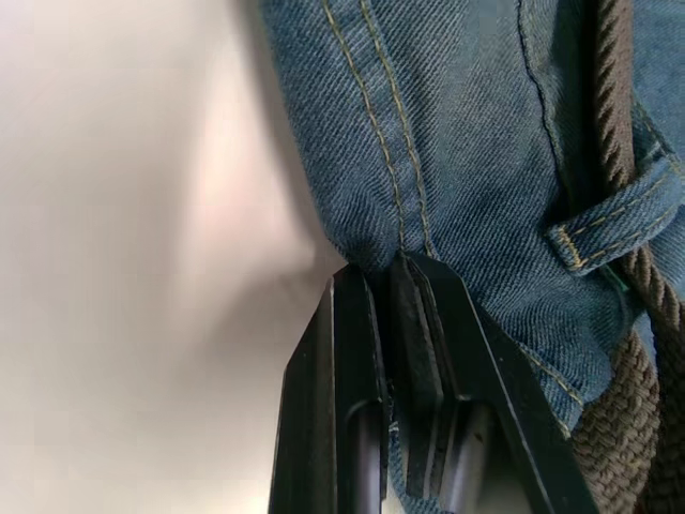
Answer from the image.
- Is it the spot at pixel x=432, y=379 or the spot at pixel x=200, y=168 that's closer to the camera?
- The spot at pixel x=432, y=379.
